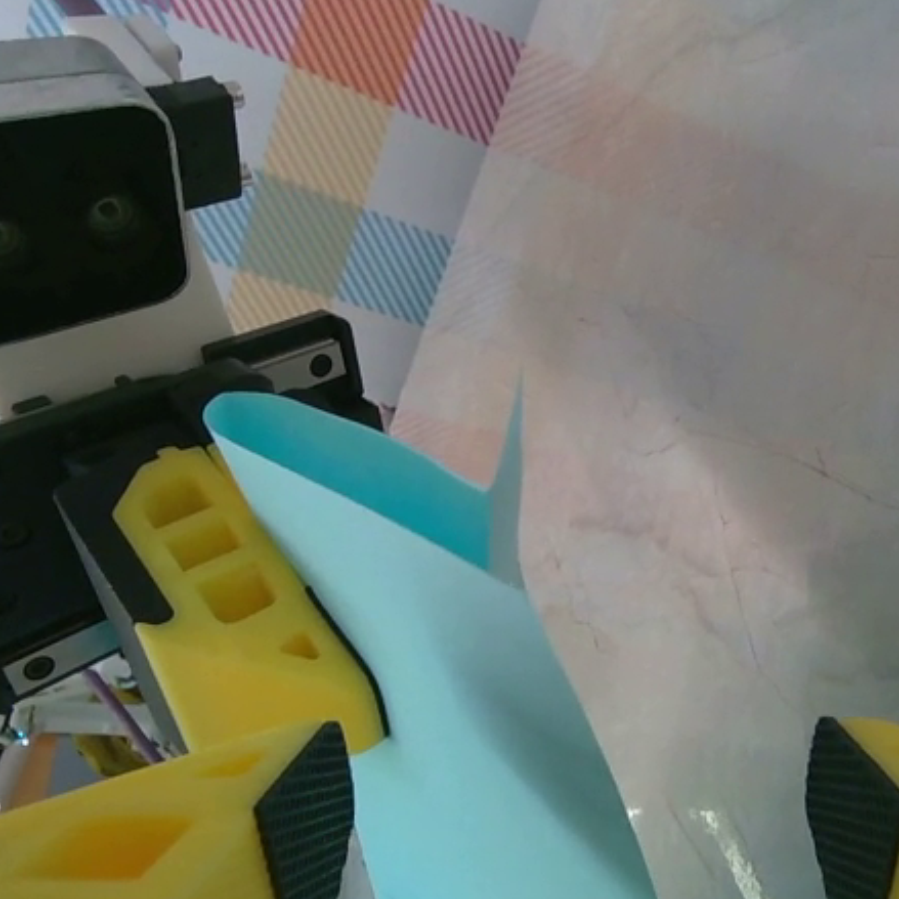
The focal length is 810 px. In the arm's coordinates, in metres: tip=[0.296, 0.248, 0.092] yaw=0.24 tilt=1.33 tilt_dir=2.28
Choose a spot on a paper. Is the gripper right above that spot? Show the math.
Paper: at (496, 832)
Going straight down, the gripper lands at: (615, 765)
Gap right in the picture ≈ -0.032 m
Gap up in the picture ≈ -0.004 m
Picture right, in the arm's axes = (cos(yaw), sin(yaw)) = (cos(0.24), sin(0.24)) = (0.971, 0.238)
Picture up, in the arm's axes = (-sin(yaw), cos(yaw)) = (-0.238, 0.971)
Move = gap right * picture right + gap up * picture up = -0.032 * (0.971, 0.238) + (-0.004) * (-0.238, 0.971) = (-0.030, -0.011) m
Target = tip + move = (0.296, 0.248) + (-0.030, -0.011) = (0.266, 0.237) m
Length of the move = sqrt((-0.030)^2 + (-0.011)^2) = 0.032 m
Lined up (within 0.02 m)? 0.032 >= 0.02, so no
